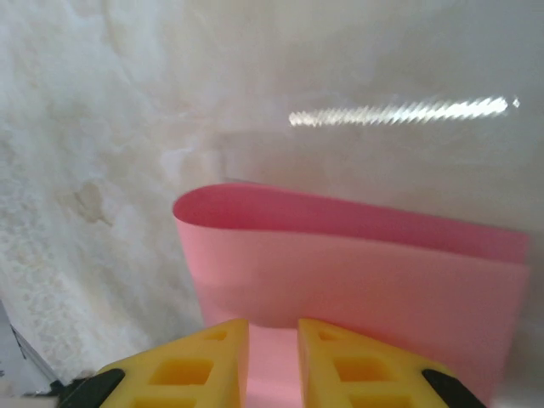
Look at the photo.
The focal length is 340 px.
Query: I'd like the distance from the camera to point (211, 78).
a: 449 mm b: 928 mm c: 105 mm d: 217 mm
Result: c
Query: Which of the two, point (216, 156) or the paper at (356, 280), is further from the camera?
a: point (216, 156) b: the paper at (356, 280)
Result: a
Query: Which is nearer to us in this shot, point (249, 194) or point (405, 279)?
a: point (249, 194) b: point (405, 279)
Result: b
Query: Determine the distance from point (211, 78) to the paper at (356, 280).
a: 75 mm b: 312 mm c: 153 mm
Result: a
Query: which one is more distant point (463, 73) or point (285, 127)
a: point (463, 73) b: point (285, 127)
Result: b
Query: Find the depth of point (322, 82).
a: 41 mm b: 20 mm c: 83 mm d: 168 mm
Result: c
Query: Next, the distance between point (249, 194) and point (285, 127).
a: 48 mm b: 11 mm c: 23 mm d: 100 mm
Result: c
